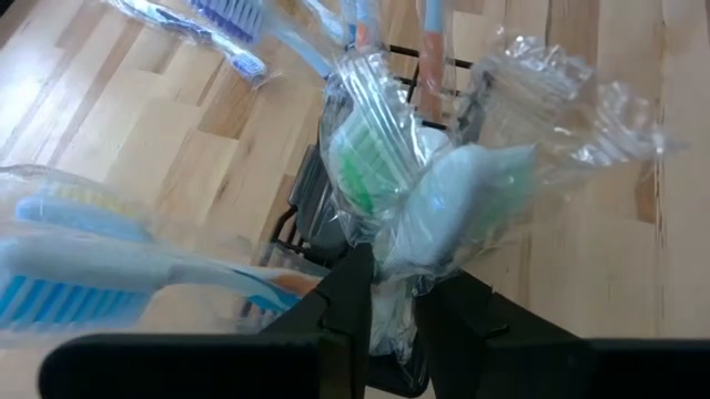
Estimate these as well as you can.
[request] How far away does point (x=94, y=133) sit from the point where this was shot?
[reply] About 29.0 centimeters
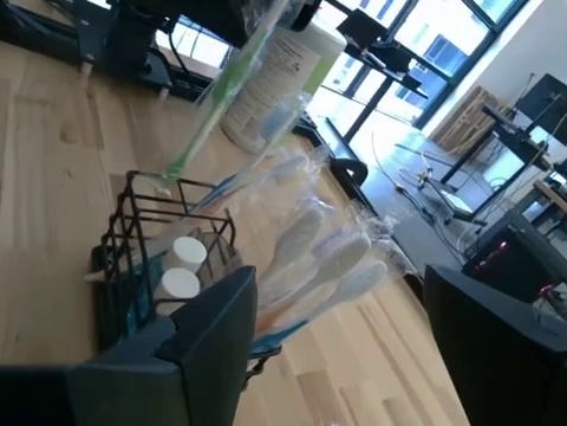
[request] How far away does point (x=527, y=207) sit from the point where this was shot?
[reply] About 296.6 centimeters
